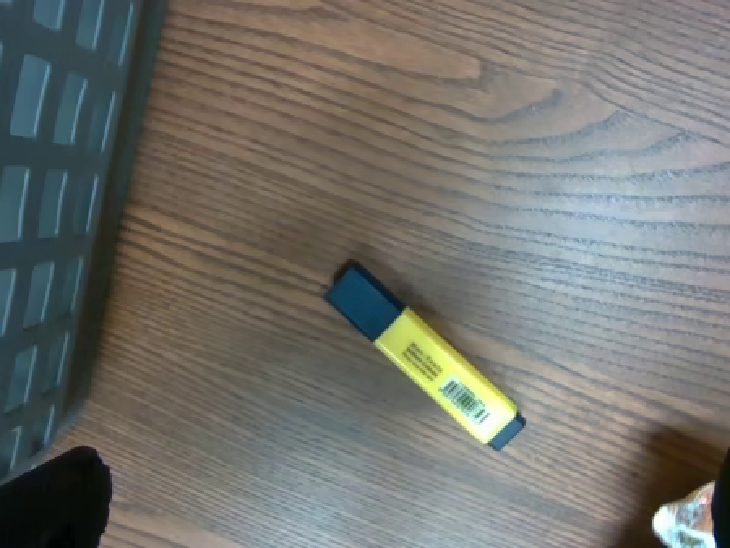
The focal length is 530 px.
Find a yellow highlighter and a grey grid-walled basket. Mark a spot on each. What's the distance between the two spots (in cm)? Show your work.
Yellow highlighter: at (380, 316), depth ≈ 25.1 cm
Grey grid-walled basket: at (8, 78), depth ≈ 15.5 cm
Offset across the image ≈ 13.2 cm
Depth offset = 25.1 - 15.5 = 9.6 cm
Distance = sqrt(offset across the image^2 + depth offset^2) = sqrt(13.2^2 + 9.6^2) = 16.3 cm
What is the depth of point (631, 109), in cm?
24.4
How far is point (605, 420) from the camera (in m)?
0.27
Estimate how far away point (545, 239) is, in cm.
25.6
